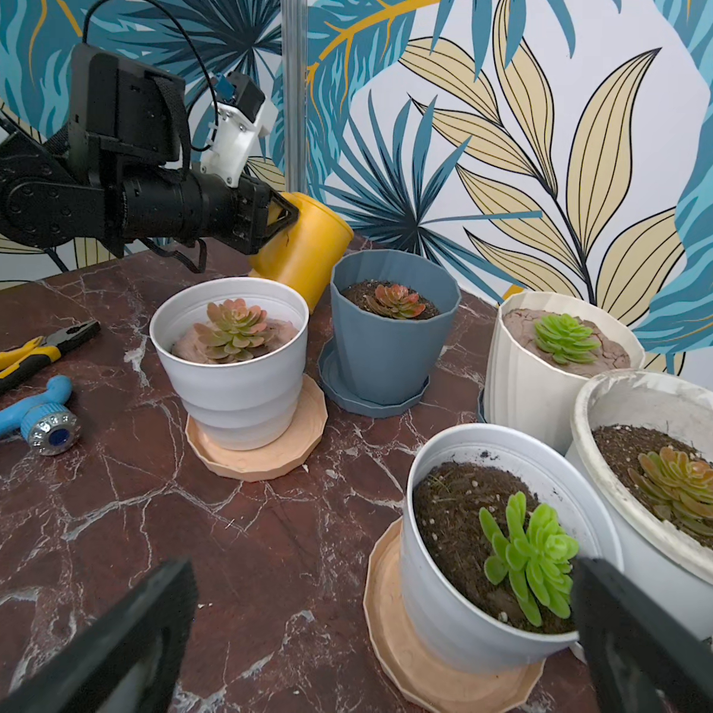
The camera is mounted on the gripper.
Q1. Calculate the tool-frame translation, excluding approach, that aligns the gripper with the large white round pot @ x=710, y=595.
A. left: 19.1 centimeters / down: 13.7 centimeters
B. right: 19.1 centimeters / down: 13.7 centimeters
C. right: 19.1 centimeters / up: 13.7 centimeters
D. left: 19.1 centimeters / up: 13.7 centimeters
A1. B. right: 19.1 centimeters / down: 13.7 centimeters

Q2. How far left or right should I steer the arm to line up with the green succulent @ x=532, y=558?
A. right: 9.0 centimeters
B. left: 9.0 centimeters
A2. A. right: 9.0 centimeters

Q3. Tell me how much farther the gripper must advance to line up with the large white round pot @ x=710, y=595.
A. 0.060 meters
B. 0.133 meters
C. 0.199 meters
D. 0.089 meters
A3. D. 0.089 meters

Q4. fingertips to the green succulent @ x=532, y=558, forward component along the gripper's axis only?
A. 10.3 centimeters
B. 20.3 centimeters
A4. A. 10.3 centimeters

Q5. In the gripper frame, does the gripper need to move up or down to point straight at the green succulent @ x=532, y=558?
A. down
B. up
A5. A. down

